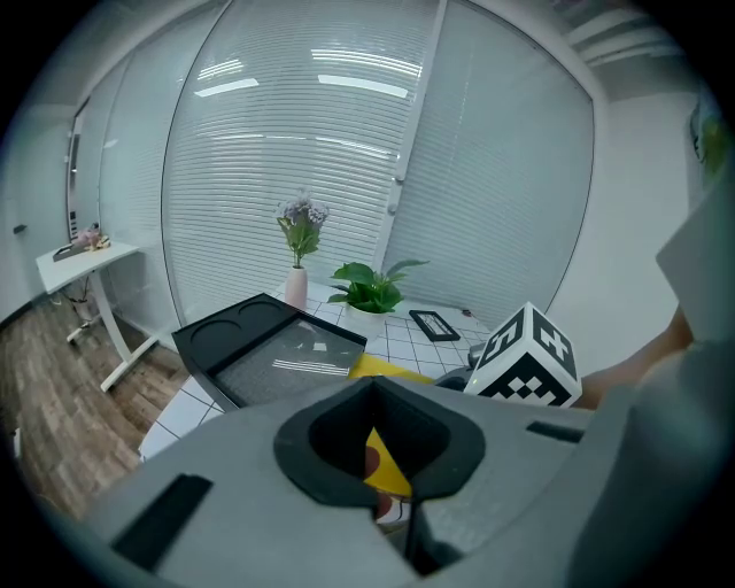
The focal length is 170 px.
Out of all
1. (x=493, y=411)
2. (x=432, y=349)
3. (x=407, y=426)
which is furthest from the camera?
(x=432, y=349)

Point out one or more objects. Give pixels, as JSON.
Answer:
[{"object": "container", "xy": [385, 459]}]

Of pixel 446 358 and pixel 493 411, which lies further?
pixel 446 358

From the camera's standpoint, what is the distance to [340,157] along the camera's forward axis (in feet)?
1.656

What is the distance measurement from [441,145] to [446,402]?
746 millimetres

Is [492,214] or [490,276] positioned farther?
[490,276]

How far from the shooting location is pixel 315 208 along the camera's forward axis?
354 millimetres

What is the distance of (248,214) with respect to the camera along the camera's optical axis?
1.844 ft

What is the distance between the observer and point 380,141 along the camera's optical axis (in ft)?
1.585

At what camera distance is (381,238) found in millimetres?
607

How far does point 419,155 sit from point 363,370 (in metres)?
0.682

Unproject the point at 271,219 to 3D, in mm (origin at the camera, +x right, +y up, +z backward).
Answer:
(-367, 277, -577)

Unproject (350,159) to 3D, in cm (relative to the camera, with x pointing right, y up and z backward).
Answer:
(-6.2, 46.1, -50.7)

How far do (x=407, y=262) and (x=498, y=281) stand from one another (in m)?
0.659

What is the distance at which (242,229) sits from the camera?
1.911ft

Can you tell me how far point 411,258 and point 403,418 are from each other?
0.627 m

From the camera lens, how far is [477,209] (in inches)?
22.62

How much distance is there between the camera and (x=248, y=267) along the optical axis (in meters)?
0.644
